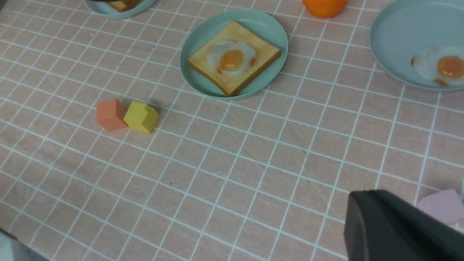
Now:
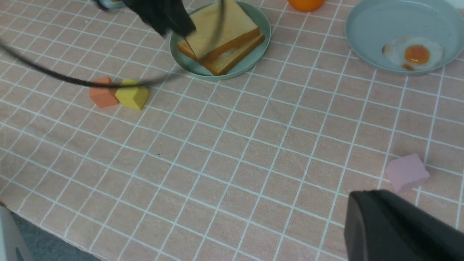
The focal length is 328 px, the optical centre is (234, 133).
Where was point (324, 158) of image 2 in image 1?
[349, 188]
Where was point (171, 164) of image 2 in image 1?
[184, 194]
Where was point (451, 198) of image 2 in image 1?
out of view
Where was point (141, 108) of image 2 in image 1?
[151, 132]
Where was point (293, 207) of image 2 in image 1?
[316, 246]
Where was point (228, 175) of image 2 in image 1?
[245, 207]
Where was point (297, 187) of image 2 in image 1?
[320, 222]
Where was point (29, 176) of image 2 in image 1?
[39, 207]
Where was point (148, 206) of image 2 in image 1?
[161, 241]
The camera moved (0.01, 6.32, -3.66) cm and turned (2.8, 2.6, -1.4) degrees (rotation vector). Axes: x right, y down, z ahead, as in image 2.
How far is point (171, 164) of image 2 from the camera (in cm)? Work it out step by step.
In image 1: (184, 194)
Lens distortion: small
With the camera's turn undone = (184, 194) rotated by (-2.8, -2.6, 1.4) degrees = (166, 210)
Parallax in y = 210 - 164 = 46 px
Pixels from centre = 210 - 133 = 77 px
Depth = (focal length * move down - pixels from centre * move ahead) / parallax = (328 * 6.32 - 77 * (-3.66)) / 46 = (2072.96 - (-281.82)) / 46 = 2354.78 / 46 = 51.2 cm
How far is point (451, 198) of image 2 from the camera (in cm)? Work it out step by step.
In image 1: out of view, so can't triangulate
Depth by eye ≈ 43.1 cm
